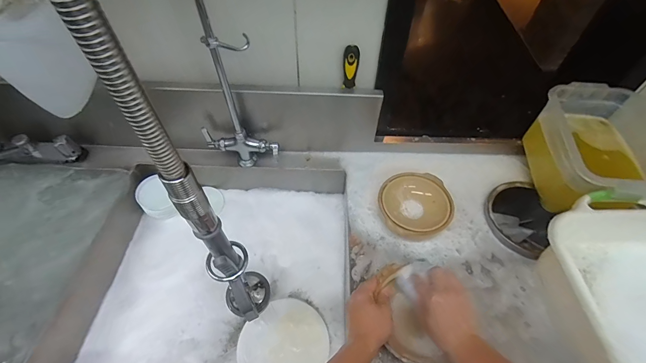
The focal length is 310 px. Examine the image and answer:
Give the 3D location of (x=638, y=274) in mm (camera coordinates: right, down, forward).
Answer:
(566, 167, 562)

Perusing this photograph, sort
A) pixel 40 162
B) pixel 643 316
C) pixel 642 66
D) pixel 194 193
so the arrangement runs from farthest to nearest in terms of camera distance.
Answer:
pixel 40 162, pixel 642 66, pixel 643 316, pixel 194 193

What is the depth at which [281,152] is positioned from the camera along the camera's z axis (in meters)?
0.84

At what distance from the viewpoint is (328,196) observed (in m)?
0.87

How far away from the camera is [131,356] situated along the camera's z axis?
24.74 inches

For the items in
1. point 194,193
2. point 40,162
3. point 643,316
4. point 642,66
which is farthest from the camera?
point 40,162

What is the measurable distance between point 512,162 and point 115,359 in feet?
3.29

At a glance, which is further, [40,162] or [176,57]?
[40,162]

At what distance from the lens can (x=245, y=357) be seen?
0.64 metres

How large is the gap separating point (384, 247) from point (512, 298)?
0.866 feet

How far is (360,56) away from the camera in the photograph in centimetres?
66.0

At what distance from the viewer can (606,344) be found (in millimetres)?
431

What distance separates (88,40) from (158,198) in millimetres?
745

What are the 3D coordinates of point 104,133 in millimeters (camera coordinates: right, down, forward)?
(-559, -124, 802)

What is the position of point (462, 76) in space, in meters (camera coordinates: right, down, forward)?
(0.395, -0.298, 0.888)

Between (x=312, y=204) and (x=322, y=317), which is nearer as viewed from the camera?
(x=322, y=317)

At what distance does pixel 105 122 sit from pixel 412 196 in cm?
76.4

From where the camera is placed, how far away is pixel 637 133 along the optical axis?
0.68 metres

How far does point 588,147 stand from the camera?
26.93 inches

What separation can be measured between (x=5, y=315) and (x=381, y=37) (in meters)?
0.90

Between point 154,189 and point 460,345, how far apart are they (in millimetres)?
764

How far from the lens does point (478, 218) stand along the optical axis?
2.367 ft

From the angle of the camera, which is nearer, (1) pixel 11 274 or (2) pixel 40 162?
(1) pixel 11 274
